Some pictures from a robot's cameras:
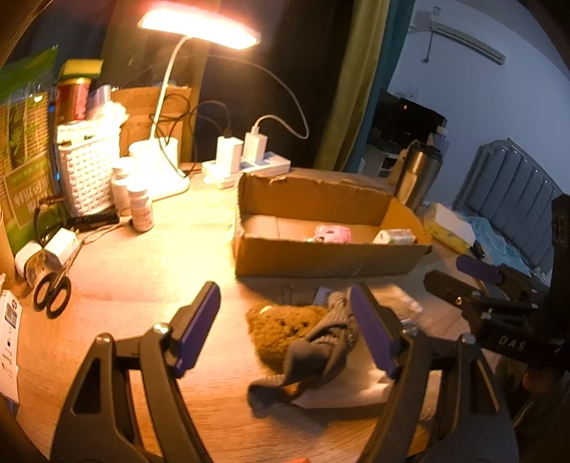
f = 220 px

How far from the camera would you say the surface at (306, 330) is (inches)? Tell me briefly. 6.5 in, roughly.
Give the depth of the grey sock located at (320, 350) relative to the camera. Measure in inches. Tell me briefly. Around 5.2 in.
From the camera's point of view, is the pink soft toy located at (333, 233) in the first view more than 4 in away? yes
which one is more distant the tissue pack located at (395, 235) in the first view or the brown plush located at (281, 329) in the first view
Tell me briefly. The tissue pack, by depth.
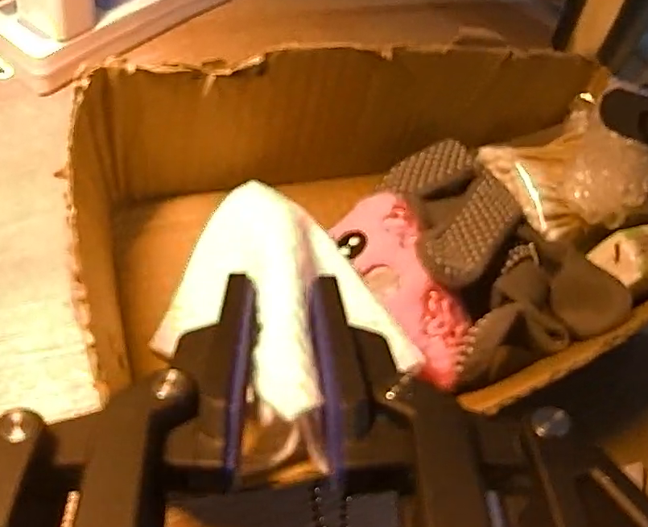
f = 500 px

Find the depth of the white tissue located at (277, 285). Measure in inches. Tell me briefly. Around 4.9 in.
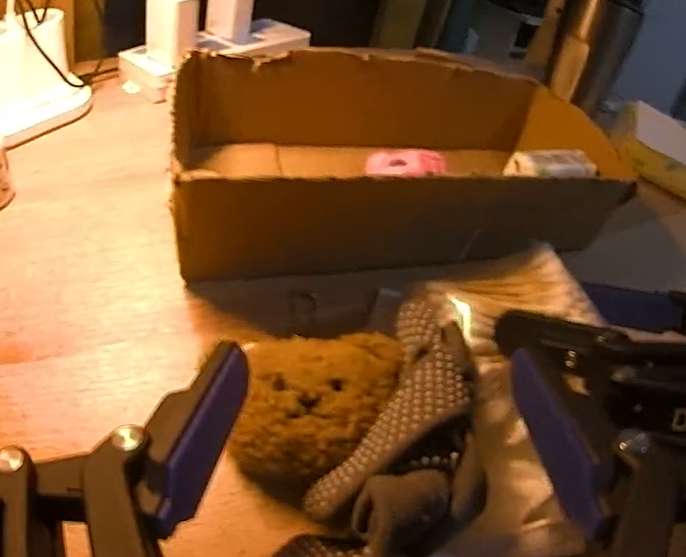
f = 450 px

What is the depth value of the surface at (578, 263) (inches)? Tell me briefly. Its depth is about 10.3 in.
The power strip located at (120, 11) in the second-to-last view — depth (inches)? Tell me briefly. Around 9.0 in.
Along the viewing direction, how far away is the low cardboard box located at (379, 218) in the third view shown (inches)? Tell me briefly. Around 7.5 in.
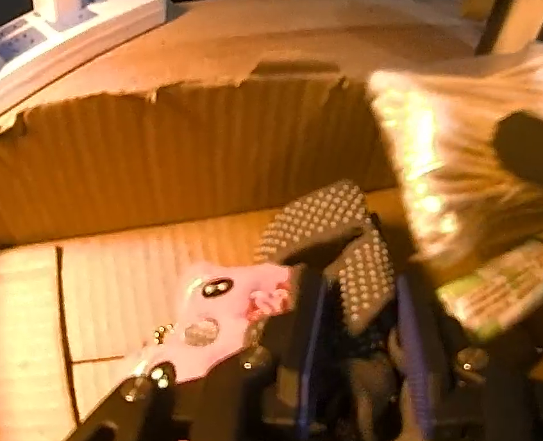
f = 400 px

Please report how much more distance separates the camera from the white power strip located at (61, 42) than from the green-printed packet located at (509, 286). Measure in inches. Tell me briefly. The white power strip located at (61, 42) is 4.0 in farther back.
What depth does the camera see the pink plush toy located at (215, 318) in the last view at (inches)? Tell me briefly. Its depth is about 4.8 in.
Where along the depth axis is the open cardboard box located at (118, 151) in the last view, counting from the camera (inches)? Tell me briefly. Maybe 5.2 in.
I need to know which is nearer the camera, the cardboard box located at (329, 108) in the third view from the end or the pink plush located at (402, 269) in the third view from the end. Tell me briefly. The pink plush is closest.
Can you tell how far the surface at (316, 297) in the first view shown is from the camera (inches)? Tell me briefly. That's 9.1 in.
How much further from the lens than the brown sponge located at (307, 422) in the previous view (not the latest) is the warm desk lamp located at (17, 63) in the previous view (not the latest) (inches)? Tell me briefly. Depth difference is 4.0 in.
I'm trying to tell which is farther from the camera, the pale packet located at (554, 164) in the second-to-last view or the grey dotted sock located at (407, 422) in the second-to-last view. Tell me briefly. That's the pale packet.
